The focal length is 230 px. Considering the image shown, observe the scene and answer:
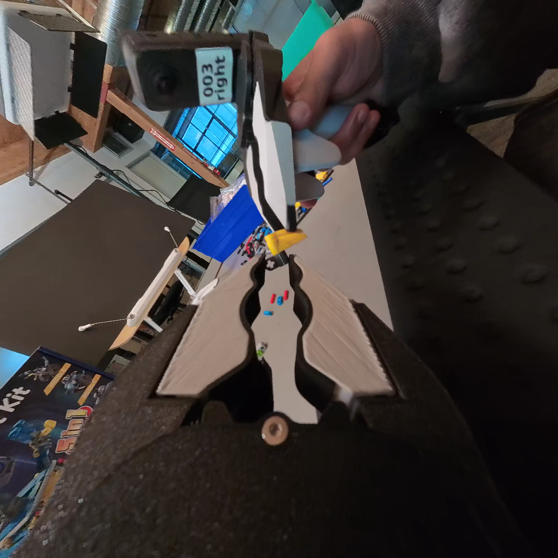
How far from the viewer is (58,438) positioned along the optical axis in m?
0.335

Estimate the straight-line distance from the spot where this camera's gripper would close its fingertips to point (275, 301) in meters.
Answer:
0.189

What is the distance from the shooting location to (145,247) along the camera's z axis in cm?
58.9

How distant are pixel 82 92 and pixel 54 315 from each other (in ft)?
2.467

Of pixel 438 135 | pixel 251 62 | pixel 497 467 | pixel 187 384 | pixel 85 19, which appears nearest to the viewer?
pixel 187 384

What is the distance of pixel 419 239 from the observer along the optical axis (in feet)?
0.559

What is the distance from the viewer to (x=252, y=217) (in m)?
0.633

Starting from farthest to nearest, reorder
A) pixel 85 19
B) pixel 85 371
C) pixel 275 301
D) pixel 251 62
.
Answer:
pixel 85 19 → pixel 85 371 → pixel 275 301 → pixel 251 62

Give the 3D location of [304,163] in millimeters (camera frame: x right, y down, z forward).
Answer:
(17, -75, 152)

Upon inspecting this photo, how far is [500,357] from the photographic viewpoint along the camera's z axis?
0.101 m

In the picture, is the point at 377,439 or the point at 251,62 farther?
the point at 251,62

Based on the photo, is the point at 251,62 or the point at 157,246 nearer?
the point at 251,62

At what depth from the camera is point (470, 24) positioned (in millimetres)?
159

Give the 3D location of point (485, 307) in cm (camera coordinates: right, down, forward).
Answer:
(10.2, 1.4, 11.6)

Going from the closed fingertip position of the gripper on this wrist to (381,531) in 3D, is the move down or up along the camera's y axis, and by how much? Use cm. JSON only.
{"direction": "down", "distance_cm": 5.6}

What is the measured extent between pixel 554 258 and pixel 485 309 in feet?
0.114

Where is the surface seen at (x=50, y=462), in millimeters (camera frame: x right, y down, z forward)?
(-312, 251, 320)

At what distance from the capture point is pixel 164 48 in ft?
0.533

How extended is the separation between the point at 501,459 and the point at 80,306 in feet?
2.076

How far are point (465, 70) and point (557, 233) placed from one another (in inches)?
5.95

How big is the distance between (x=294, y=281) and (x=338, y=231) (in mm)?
202

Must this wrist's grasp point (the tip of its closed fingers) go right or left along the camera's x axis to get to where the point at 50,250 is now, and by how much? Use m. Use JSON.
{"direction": "left", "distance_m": 0.509}

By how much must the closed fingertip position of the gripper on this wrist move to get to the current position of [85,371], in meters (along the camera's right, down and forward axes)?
(-0.322, 0.169, 0.238)

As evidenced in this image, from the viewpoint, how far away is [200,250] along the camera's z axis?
723 millimetres

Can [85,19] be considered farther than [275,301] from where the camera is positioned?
Yes

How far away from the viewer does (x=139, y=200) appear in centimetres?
65.3

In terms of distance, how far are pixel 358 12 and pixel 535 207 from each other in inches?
7.47
